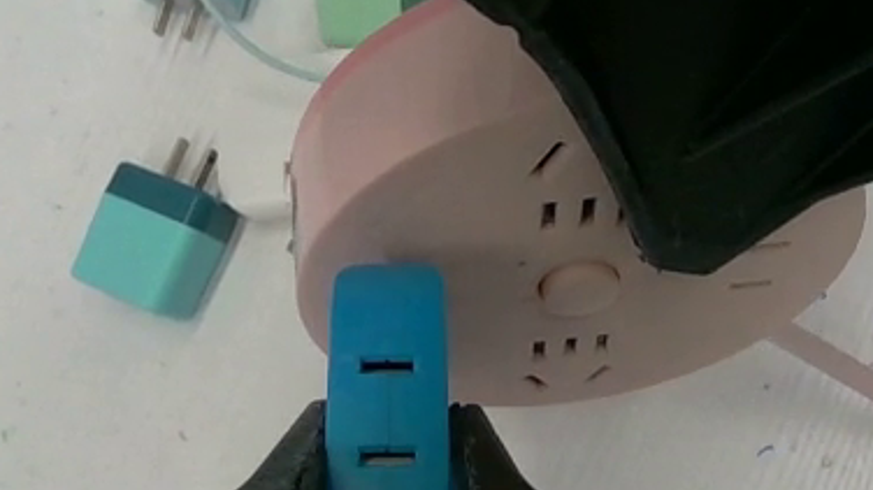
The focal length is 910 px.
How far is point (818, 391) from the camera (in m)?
0.277
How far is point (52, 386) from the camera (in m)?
0.329
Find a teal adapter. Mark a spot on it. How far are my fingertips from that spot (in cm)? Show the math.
Where the fingertips would meet: pixel (403, 415), depth ≈ 14.8 cm
Teal adapter: pixel (156, 240), depth ≈ 30.6 cm
Ahead = object depth - fingertip depth = 30.6 - 14.8 = 15.8 cm
Right of the fingertips ≈ -9.2 cm
Down from the fingertips ≈ -3.3 cm
Distance = sqrt(ahead^2 + right^2 + down^2) = sqrt(15.8^2 + (-9.2)^2 + (-3.3)^2) = 18.6 cm
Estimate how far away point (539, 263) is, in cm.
14.8
